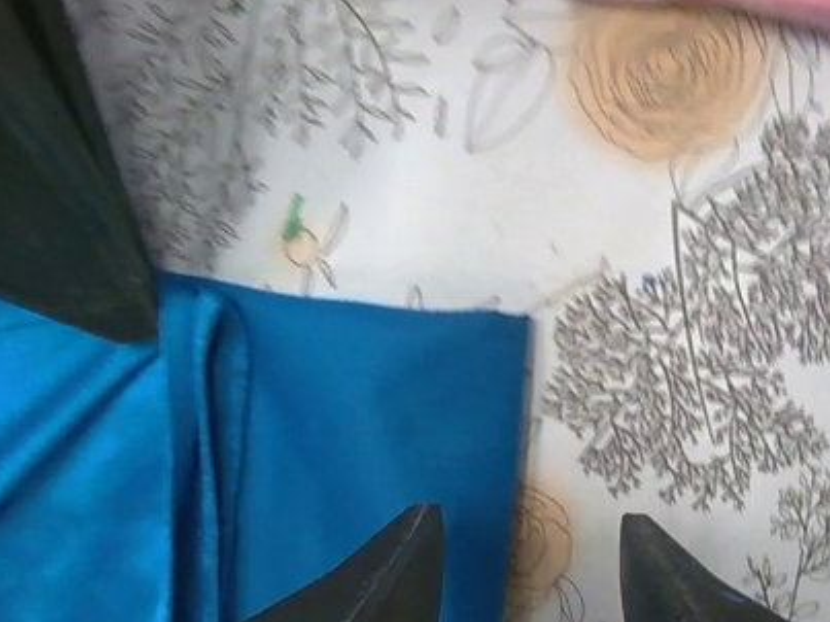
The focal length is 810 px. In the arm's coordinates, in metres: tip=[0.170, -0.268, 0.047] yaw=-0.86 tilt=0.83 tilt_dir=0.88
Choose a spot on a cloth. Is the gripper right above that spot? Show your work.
Cloth: at (289, 423)
Going straight down, the gripper lands at: (553, 506)
Offset right in the image ≈ -0.059 m
Offset up in the image ≈ 0.018 m
Image right, in the arm's axes = (cos(yaw), sin(yaw)) = (cos(-0.86), sin(-0.86)) = (0.652, -0.758)
Image up, in the arm's axes = (-sin(yaw), cos(yaw)) = (0.758, 0.652)
Move = offset right * image right + offset up * image up = -0.059 * (0.652, -0.758) + 0.018 * (0.758, 0.652) = (-0.025, 0.056) m
Target = tip + move = (0.170, -0.268) + (-0.025, 0.056) = (0.145, -0.212) m
Distance to move = sqrt((-0.025)^2 + 0.056^2) = 0.061 m
Lined up (within 0.02 m)? 0.061 >= 0.02, so no
